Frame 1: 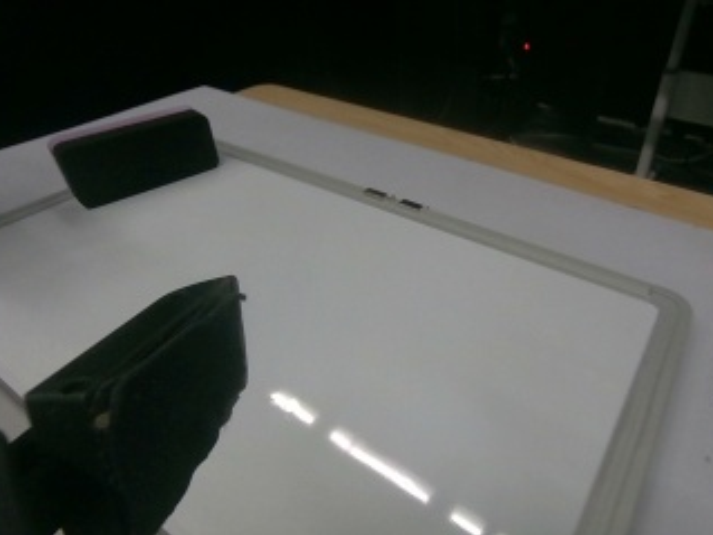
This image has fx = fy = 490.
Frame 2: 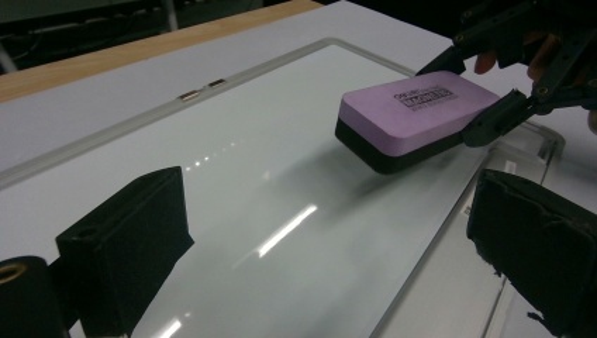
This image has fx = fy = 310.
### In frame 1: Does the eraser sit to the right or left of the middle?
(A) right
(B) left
(B) left

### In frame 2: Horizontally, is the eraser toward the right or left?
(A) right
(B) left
(A) right

